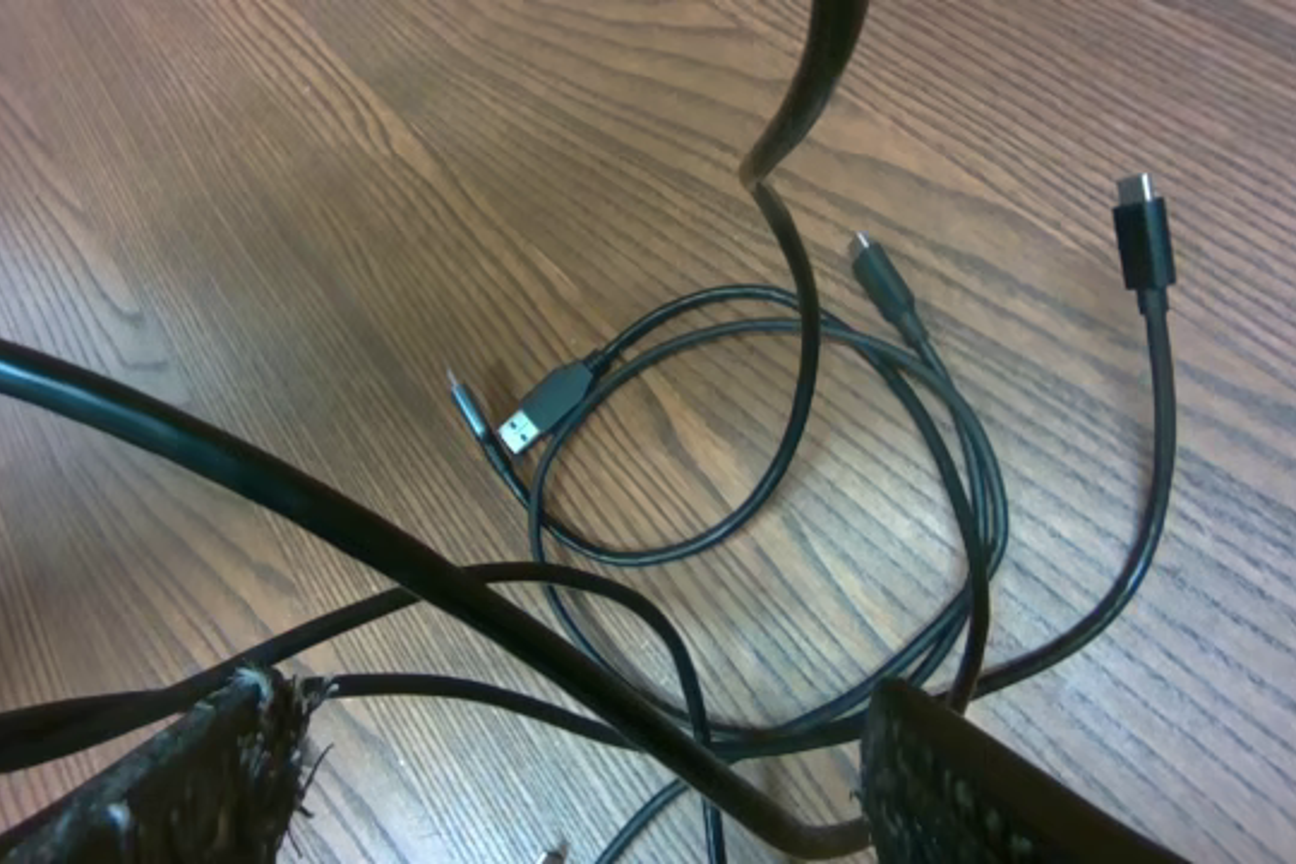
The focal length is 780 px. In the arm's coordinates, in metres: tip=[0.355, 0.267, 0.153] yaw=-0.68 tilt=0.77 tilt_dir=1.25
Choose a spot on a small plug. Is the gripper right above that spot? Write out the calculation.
Small plug: pixel (1141, 229)
Spot straight below the gripper: (766, 676)
Gap right in the picture ≈ 0.115 m
Gap up in the picture ≈ 0.123 m
Picture right, in the arm's axes = (cos(yaw), sin(yaw)) = (cos(-0.68), sin(-0.68)) = (0.778, -0.629)
Picture up, in the arm's axes = (-sin(yaw), cos(yaw)) = (0.629, 0.778)
Move = gap right · picture right + gap up · picture up = 0.115 · (0.778, -0.629) + 0.123 · (0.629, 0.778) = (0.167, 0.023) m
New position = tip + move = (0.355, 0.267) + (0.167, 0.023) = (0.522, 0.290) m
Length of the move = √(0.167² + 0.023²) = 0.169 m
Lined up (within 0.02 m)? 0.169 ≥ 0.02, so no
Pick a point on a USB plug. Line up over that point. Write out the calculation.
USB plug: pixel (529, 433)
Spot straight below the gripper: (766, 676)
Gap right in the picture ≈ -0.082 m
Gap up in the picture ≈ 0.085 m
Picture right, in the arm's axes = (cos(yaw), sin(yaw)) = (cos(-0.68), sin(-0.68)) = (0.778, -0.629)
Picture up, in the arm's axes = (-sin(yaw), cos(yaw)) = (0.629, 0.778)
Move = gap right · picture right + gap up · picture up = -0.082 · (0.778, -0.629) + 0.085 · (0.629, 0.778) = (-0.010, 0.118) m
New position = tip + move = (0.355, 0.267) + (-0.010, 0.118) = (0.345, 0.385) m
Length of the move = √((-0.010)² + 0.118²) = 0.118 m
Lined up before moving (within 0.02 m)? 0.118 ≥ 0.02, so no
